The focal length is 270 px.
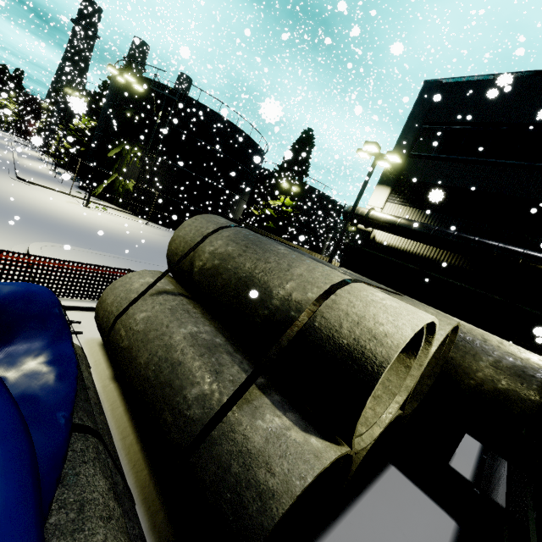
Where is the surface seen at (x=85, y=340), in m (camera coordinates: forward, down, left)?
(6.14, 1.58, 4.21)

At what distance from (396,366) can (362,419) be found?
1055 millimetres

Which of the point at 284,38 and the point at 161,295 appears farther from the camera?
the point at 284,38

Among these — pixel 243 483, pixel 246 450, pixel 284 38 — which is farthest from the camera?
pixel 284 38

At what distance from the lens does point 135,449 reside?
13.8 ft

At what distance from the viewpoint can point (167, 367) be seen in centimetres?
400

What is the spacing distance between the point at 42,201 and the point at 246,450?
21.6 m

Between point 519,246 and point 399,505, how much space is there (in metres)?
11.9

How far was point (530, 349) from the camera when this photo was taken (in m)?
11.0

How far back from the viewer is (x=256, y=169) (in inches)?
1308

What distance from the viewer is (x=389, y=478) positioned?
232 inches

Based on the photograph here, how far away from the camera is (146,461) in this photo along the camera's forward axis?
4090 mm

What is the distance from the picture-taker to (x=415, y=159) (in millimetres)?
15266

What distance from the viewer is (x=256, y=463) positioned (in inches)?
111

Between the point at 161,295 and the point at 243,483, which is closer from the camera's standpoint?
the point at 243,483

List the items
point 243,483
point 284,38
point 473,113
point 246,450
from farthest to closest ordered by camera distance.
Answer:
point 473,113 > point 284,38 > point 246,450 > point 243,483

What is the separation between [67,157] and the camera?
35719 mm

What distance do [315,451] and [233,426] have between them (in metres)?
0.96

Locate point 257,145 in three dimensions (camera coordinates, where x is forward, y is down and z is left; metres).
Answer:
(30.81, -14.30, 1.49)

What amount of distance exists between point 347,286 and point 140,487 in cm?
400

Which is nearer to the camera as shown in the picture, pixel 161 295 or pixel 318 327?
pixel 318 327

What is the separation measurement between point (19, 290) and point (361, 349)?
12.1 feet

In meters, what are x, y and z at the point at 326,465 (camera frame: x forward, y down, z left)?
(2.82, 2.03, -0.58)
